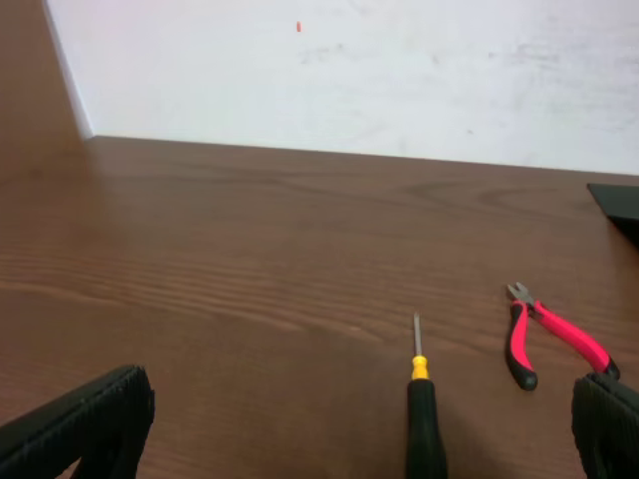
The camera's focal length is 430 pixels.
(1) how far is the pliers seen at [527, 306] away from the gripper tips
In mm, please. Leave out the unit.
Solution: 291
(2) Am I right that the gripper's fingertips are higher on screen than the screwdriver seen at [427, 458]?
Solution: yes
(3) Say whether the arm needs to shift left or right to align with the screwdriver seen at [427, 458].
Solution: right
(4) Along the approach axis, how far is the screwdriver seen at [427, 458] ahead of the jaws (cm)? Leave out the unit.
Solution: 9.3
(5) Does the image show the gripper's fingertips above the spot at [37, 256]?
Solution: no
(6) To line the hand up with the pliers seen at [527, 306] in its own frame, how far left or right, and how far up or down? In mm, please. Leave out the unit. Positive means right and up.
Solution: (134, -132)
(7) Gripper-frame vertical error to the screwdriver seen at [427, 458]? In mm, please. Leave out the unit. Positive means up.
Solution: -145
